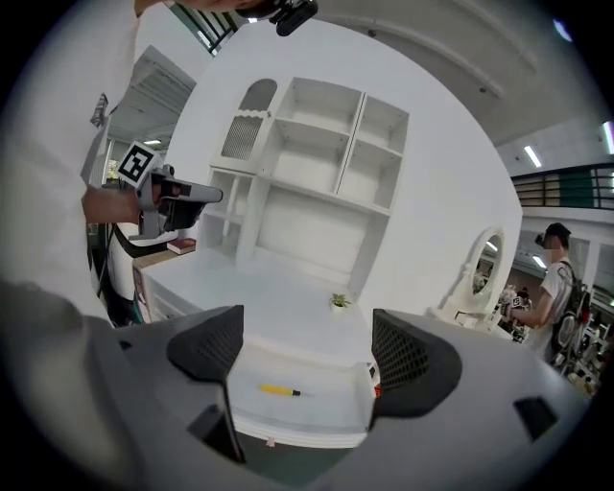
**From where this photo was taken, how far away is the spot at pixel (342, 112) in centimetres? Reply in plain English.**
The spot at pixel (342, 112) sits 76.6 cm from the camera.

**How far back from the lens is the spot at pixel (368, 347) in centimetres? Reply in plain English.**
The spot at pixel (368, 347) has a depth from the camera of 44.5 cm.

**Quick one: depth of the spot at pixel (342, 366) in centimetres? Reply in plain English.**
Along the camera's viewing axis, the spot at pixel (342, 366) is 42.0 cm out.

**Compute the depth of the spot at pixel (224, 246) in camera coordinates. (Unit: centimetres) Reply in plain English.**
From the viewpoint of this photo, the spot at pixel (224, 246) is 94.3 cm away.

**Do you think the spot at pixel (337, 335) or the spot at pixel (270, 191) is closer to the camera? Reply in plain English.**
Looking at the spot at pixel (337, 335) and the spot at pixel (270, 191), the camera sits closer to the spot at pixel (337, 335).

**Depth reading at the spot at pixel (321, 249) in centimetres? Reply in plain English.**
Relative to the camera, the spot at pixel (321, 249) sits at a depth of 97.0 cm.

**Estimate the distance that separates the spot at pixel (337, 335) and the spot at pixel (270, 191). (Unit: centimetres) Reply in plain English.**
Straight-line distance, the spot at pixel (337, 335) to the spot at pixel (270, 191): 89.4 cm.

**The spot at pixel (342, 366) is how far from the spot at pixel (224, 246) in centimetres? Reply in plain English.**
The actual distance between the spot at pixel (224, 246) and the spot at pixel (342, 366) is close to 98.2 cm.

